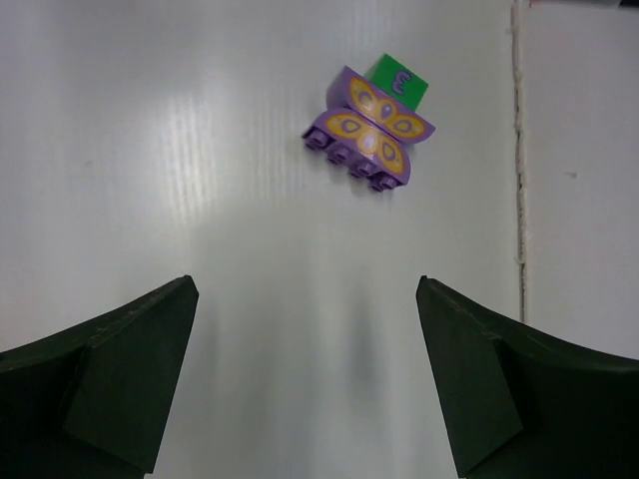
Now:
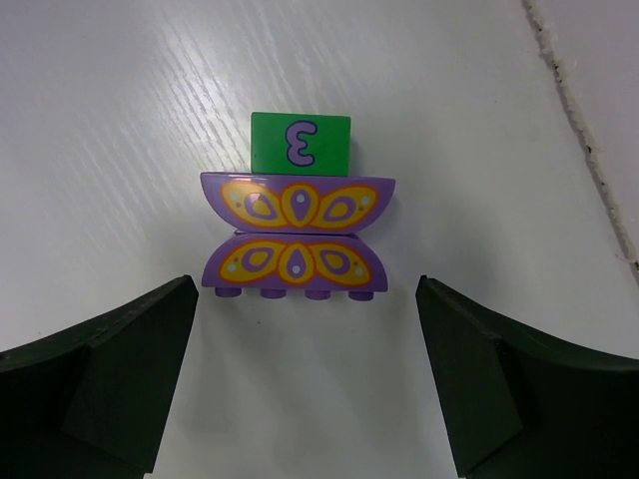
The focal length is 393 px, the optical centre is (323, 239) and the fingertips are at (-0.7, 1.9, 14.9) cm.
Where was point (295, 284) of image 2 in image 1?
[363, 151]
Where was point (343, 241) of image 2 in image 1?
[397, 144]
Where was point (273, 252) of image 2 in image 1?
[360, 127]
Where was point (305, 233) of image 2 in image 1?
[381, 127]
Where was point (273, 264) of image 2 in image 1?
[357, 134]
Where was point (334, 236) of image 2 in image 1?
[394, 138]
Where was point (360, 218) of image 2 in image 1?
[411, 136]
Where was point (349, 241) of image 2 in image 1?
[400, 146]
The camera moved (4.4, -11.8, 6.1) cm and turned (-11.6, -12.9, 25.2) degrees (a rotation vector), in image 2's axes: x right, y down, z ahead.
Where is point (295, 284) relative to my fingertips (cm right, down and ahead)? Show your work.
Match in image 1: (363, 151)
Lens distortion: small
Without the rotation = (363, 151) rotated by (11.6, 12.9, -25.2) degrees = (394, 29)
Shift in y = 29 − 284 = -255 px
Pixels from centre = 29 − 239 = -210 px
Depth = (focal length × move down − pixels from centre × move ahead) / shift = (393 × (-11.8) − (-210) × 6.1) / (-255) = (-4637.4 − (-1281)) / (-255) = -3356.4 / (-255) = 13.2 cm
Right of the camera = (x − centre x) × depth / focal length = (295 − 323) × 13.2 / 393 = -0.9 cm
Down from the camera = (y − centre y) × depth / focal length = (284 − 239) × 13.2 / 393 = 1.5 cm
Offset = (right, down, depth) − fingertips = (-0.9, 1.5, 13.2) − (-0.7, 1.9, 14.9) = (-0.2, -0.4, -1.7) cm
Between the fingers? maybe
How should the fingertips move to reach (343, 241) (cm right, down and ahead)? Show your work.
Match in image 1: (397, 144)
Lens distortion: small
Without the rotation = (397, 144) rotated by (11.6, 12.9, -25.2) degrees = (427, 0)
Shift in y = 0 − 241 = -241 px
Pixels from centre = 0 − 239 = -239 px
Depth = (focal length × move down − pixels from centre × move ahead) / shift = (393 × (-11.8) − (-239) × 6.1) / (-241) = (-4637.4 − (-1457.9)) / (-241) = -3179.5 / (-241) = 13.2 cm
Right of the camera = (x − centre x) × depth / focal length = (343 − 323) × 13.2 / 393 = 0.7 cm
Down from the camera = (y − centre y) × depth / focal length = (241 − 239) × 13.2 / 393 = 0.1 cm
Offset = (right, down, depth) − fingertips = (0.7, 0.1, 13.2) − (-0.7, 1.9, 14.9) = (1.4, -1.8, -1.7) cm
Between the fingers? no
